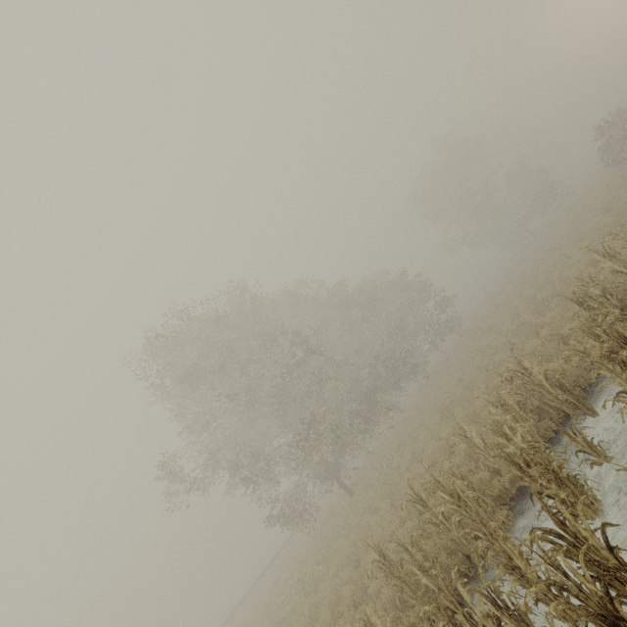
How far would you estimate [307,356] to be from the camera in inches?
726

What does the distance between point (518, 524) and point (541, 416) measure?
2924mm

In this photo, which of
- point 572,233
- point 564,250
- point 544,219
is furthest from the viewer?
point 544,219

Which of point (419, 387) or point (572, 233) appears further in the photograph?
point (419, 387)

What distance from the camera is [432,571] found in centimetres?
606

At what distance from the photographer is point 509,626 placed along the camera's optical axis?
398 centimetres

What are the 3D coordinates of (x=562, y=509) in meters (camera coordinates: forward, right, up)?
(3.93, 3.12, -2.46)

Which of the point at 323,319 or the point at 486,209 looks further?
the point at 486,209

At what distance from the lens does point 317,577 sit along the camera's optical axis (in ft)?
46.1

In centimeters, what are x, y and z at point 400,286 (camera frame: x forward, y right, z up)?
(3186, 881, 274)

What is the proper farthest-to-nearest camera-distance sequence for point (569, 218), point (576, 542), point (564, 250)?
point (569, 218), point (564, 250), point (576, 542)

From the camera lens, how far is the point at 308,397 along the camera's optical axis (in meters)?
18.7

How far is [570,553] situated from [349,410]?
21.6m

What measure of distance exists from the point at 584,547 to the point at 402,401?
34.4m

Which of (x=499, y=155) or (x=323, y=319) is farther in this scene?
(x=499, y=155)

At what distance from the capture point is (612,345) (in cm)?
542

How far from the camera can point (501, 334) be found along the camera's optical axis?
698 inches

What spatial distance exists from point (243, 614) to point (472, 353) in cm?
2697
